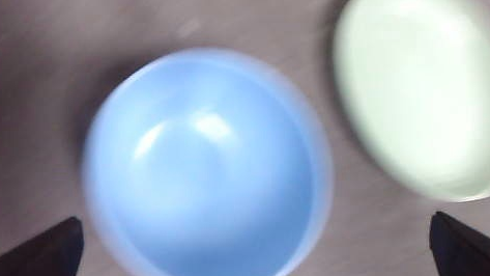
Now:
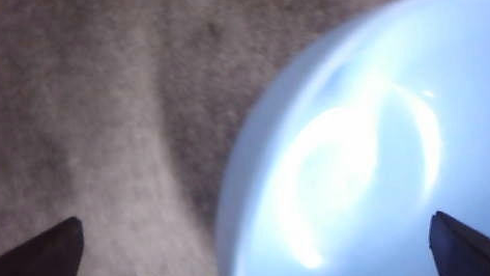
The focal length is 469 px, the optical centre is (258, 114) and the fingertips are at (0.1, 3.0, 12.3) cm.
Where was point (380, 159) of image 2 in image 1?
[202, 153]
